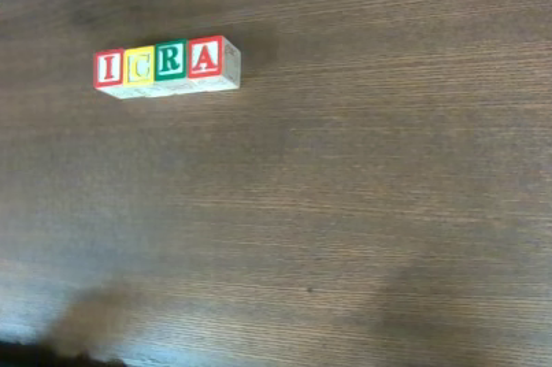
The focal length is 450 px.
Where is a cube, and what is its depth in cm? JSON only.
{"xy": [214, 55], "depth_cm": 33.1}
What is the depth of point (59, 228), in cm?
42.0
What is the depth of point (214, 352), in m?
0.364
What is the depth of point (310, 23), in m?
0.337
